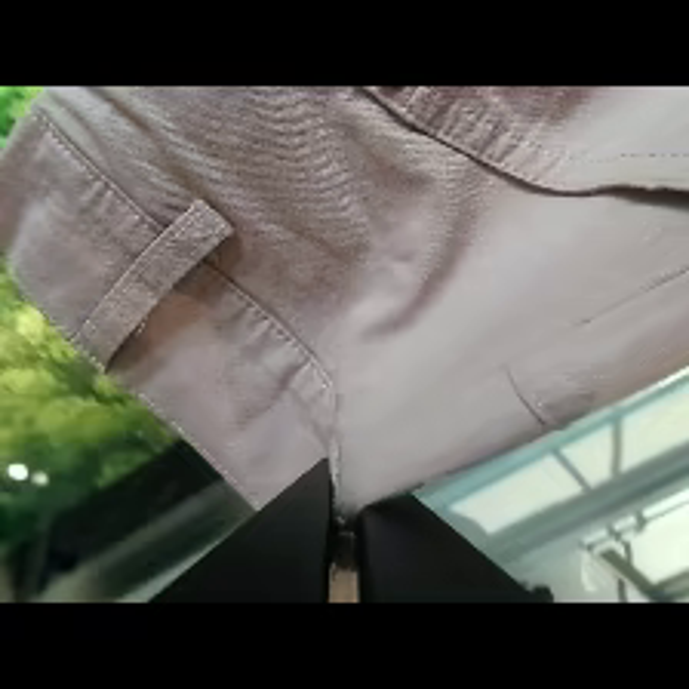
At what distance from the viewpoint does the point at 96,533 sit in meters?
0.427

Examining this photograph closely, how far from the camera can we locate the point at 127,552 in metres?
0.433

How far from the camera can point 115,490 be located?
405mm

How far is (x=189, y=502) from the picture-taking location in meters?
0.407

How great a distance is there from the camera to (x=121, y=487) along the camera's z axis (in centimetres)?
40.3

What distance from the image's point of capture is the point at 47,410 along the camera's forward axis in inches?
14.35

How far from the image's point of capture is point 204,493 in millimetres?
402

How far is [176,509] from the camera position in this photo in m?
0.410

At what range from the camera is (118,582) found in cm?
45.0
